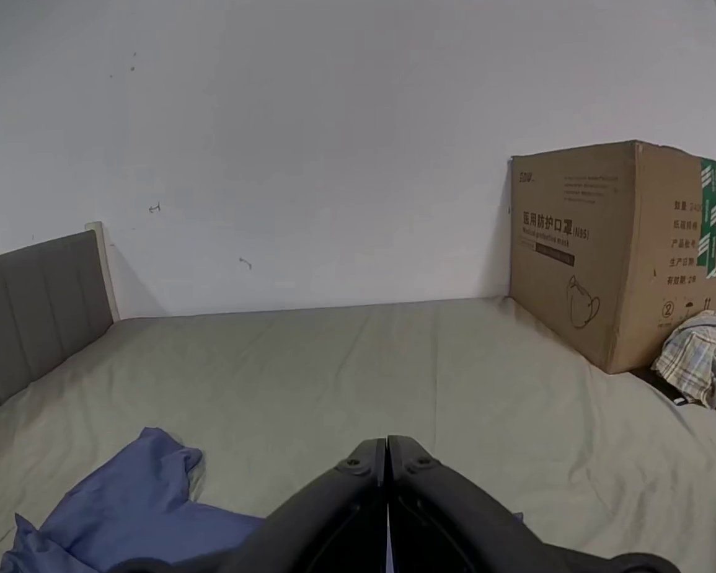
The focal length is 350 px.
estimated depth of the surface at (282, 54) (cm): 99.1
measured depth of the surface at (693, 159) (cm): 48.9
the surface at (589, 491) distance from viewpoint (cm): 35.2
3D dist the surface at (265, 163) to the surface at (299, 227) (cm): 24.2
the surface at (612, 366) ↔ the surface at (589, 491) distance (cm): 37.8
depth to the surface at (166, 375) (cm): 75.9
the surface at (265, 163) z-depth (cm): 109.7
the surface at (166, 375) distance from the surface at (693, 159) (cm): 130.6
